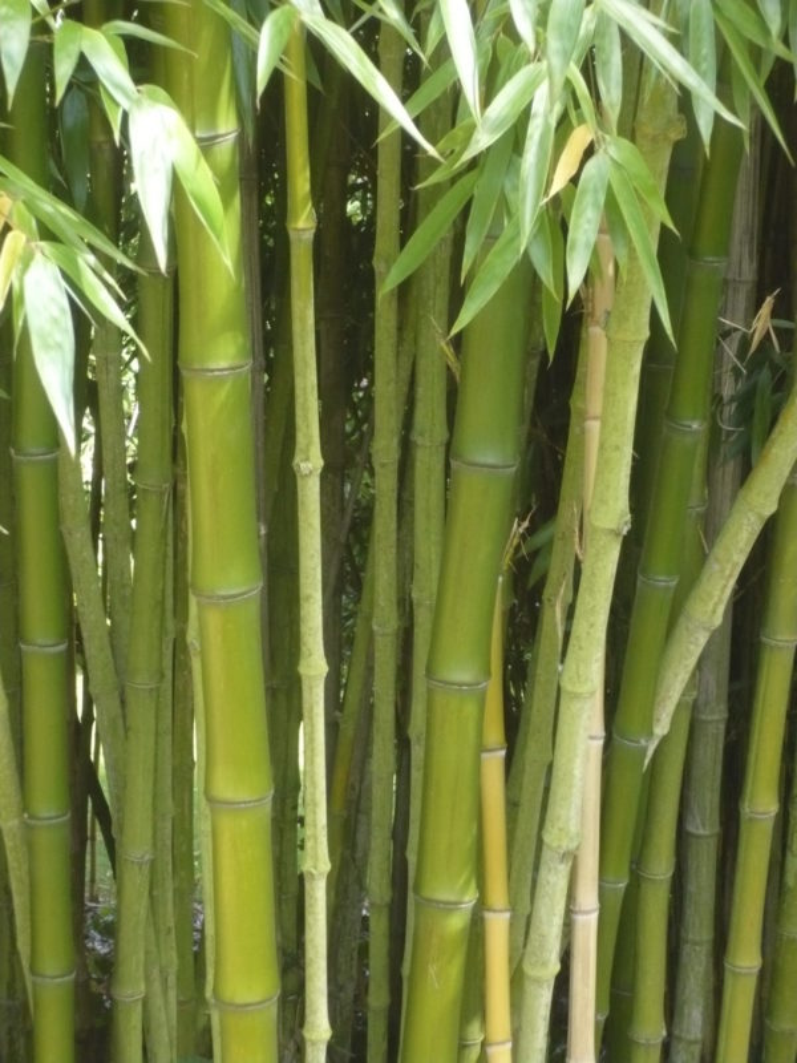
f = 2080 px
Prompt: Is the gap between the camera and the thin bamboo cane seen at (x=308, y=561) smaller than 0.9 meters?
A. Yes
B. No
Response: B.

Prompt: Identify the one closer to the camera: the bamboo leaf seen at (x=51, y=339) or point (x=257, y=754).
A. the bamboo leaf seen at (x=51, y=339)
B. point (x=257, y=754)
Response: A.

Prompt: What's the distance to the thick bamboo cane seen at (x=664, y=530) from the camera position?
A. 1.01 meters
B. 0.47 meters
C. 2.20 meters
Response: C.

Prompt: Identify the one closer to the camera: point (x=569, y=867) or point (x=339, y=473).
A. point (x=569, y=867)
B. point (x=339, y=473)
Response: A.

